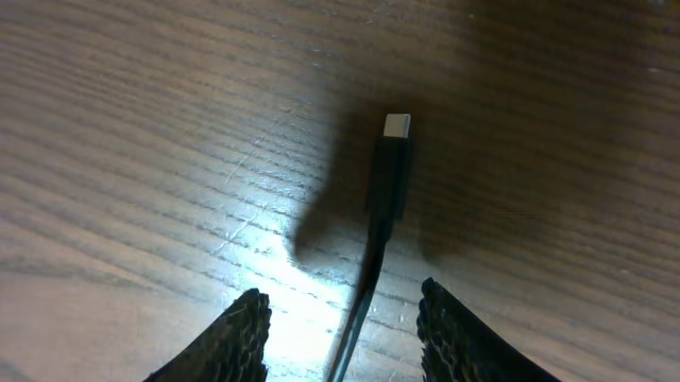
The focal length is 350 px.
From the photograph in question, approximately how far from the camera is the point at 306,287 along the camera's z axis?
11.7cm

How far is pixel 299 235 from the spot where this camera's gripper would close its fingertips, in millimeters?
30

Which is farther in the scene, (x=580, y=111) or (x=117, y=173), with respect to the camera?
(x=117, y=173)

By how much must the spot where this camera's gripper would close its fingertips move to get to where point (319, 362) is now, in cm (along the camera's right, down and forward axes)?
(-0.6, 2.8, 2.9)

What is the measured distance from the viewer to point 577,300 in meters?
0.106

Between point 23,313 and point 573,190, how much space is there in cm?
20.5

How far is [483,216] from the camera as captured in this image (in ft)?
0.341

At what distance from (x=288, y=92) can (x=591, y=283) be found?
10.9cm

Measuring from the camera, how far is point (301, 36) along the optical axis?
0.099 meters

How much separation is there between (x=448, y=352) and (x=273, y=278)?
0.207 ft

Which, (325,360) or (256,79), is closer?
(256,79)

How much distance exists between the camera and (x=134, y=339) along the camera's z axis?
0.133 metres

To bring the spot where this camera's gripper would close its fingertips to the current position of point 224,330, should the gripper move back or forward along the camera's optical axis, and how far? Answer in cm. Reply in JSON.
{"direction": "back", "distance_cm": 2.6}

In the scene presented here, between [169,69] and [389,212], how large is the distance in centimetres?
8.1

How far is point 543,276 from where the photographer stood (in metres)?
0.106

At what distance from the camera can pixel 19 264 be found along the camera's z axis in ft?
0.434

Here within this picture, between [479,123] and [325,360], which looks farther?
[325,360]

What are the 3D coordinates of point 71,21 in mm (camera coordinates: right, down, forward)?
(-82, -52, 106)

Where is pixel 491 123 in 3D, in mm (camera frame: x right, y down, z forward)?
(44, -19, 98)

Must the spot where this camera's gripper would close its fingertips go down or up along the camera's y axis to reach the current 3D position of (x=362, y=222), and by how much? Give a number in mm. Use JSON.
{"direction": "up", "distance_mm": 24}

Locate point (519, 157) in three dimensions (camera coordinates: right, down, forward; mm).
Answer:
(52, -9, 99)

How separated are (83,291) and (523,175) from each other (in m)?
0.161

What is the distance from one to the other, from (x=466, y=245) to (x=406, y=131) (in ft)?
0.133

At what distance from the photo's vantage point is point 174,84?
0.107m

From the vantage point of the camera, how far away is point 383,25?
9.5cm
